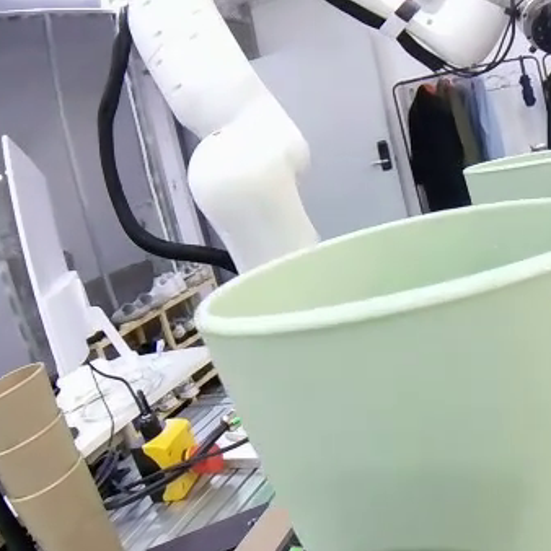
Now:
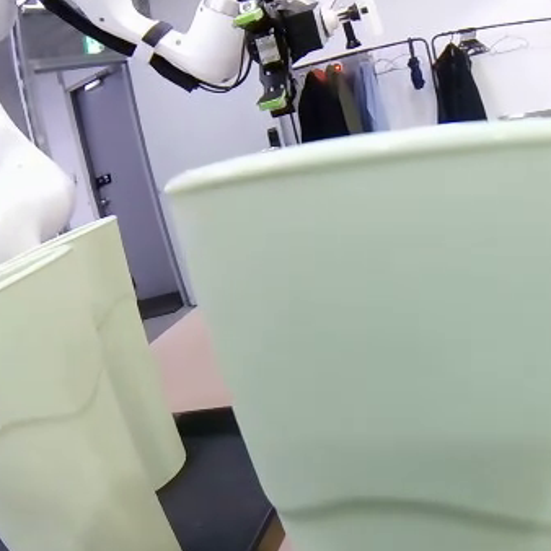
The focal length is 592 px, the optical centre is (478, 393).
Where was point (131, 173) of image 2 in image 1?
hidden
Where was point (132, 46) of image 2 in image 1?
[381, 19]
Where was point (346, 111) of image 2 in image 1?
[458, 123]
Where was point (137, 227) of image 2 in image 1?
hidden
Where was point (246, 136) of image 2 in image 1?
[355, 147]
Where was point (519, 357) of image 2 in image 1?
out of view
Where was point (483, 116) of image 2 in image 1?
out of view
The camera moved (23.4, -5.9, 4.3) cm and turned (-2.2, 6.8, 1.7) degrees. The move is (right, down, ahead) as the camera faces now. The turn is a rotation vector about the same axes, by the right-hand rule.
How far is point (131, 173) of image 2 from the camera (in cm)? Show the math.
Match in image 1: hidden, so can't triangulate
Estimated depth ≈ 390.3 cm
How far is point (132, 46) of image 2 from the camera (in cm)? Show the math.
Match in image 1: (381, 19)
Lens distortion: too large to triangulate
Estimated depth ≈ 58.5 cm
